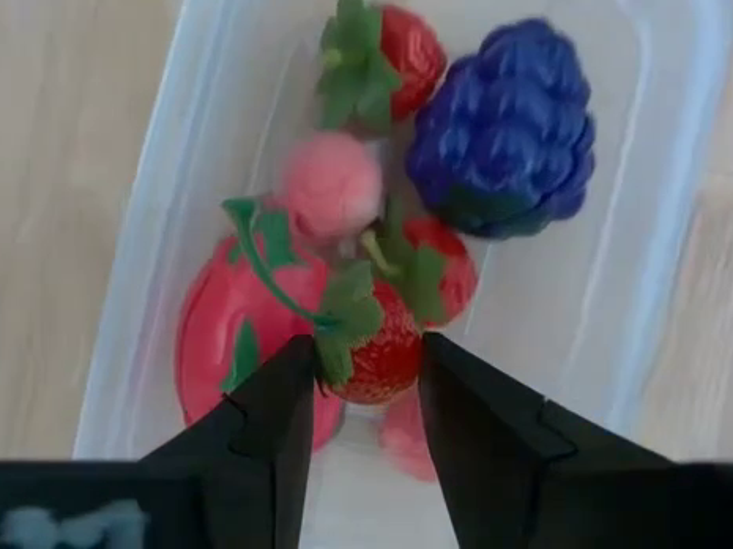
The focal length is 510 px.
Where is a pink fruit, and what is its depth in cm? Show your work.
Location: (333, 183)
Endpoints: (300, 144), (363, 227)
Size in pixels = sqrt((363 - 300)**2 + (227 - 144)**2) = 104 px
Real size ~ 2.8 cm
Distance from the camera = focal length * real size / size in pixels = 510 * 2.8 / 104 = 13.7 cm
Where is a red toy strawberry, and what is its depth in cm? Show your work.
Location: (385, 57)
Endpoints: (322, 49), (429, 95)
Size in pixels = sqrt((429 - 322)**2 + (95 - 49)**2) = 116 px
Real size ~ 3.2 cm
Distance from the camera = focal length * real size / size in pixels = 510 * 3.2 / 116 = 14.1 cm
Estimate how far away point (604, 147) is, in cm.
17.5
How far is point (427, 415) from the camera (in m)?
0.097
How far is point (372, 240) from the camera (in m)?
0.135
